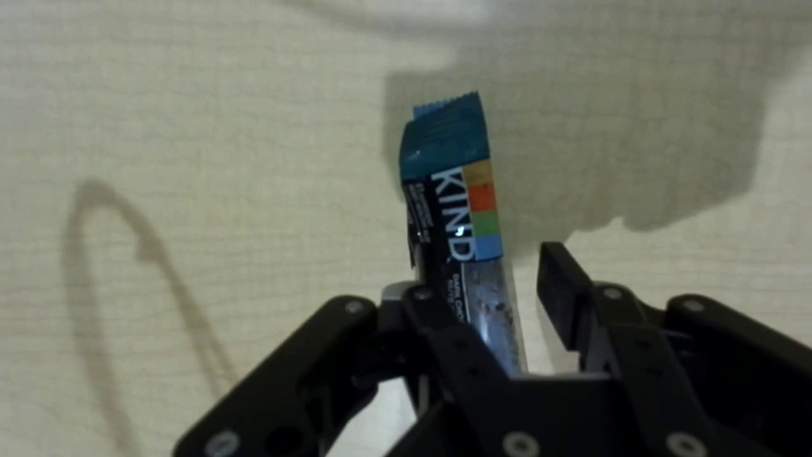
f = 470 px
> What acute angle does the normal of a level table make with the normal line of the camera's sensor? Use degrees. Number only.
13
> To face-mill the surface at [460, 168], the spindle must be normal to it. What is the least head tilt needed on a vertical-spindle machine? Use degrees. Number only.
6
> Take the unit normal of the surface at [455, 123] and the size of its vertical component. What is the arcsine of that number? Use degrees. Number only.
64
